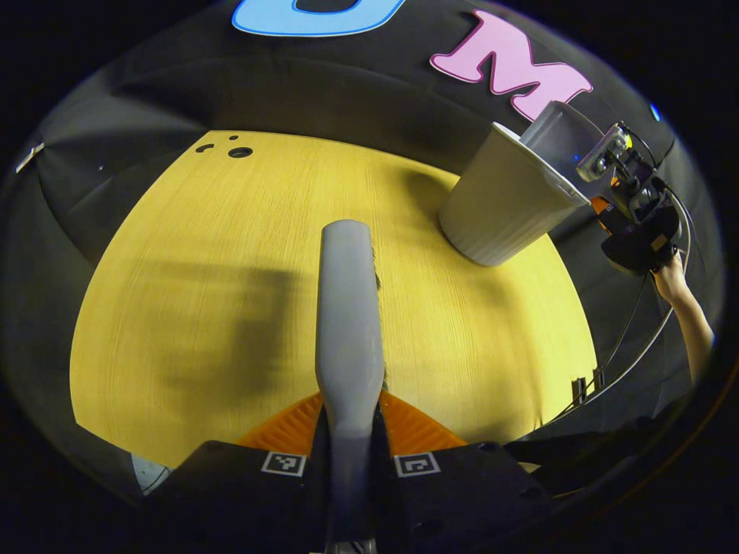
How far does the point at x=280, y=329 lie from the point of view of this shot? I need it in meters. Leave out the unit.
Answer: 0.243
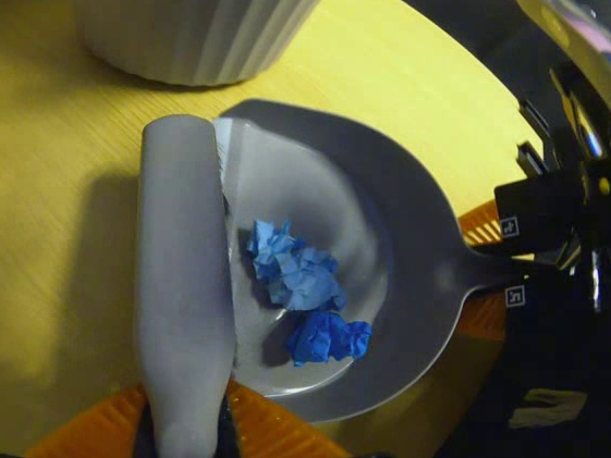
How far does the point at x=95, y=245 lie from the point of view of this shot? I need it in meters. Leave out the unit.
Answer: 0.191
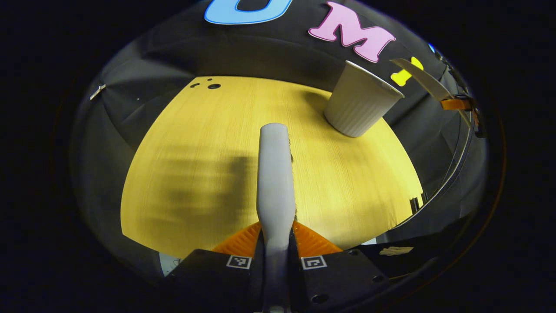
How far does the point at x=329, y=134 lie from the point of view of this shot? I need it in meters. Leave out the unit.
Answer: 0.383
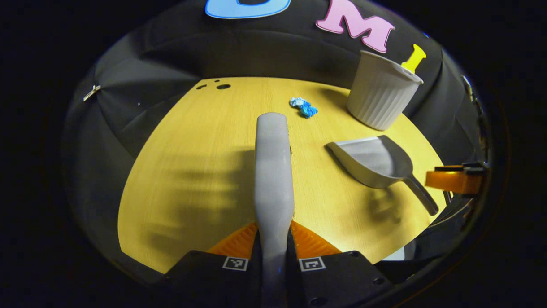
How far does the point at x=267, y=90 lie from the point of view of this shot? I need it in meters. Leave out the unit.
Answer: 0.476
